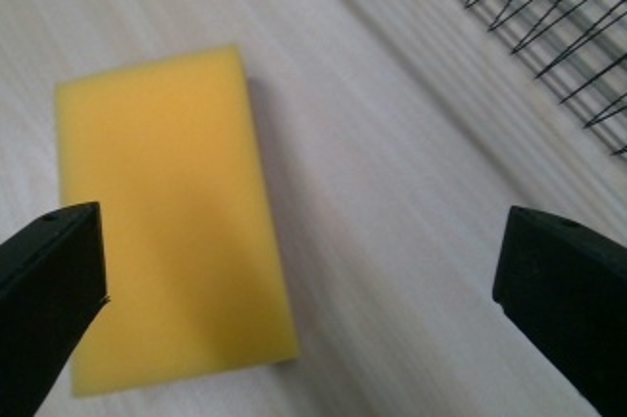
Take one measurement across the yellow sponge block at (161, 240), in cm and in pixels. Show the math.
Real span ~ 10.6 cm
Endpoints: (130, 70), (187, 376)
Apparent span = sqrt((187 - 130)**2 + (376 - 70)**2) = 311 px
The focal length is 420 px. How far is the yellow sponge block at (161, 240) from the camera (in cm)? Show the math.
Depth = focal length * real span / apparent span = 420 * 10.6 / 311 = 14.3 cm
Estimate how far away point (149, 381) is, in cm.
12.7
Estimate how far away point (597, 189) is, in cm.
15.2
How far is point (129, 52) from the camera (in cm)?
18.5
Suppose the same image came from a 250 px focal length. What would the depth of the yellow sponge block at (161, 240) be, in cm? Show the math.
Depth = focal length * real span / apparent span = 250 * 10.6 / 311 = 8.5 cm
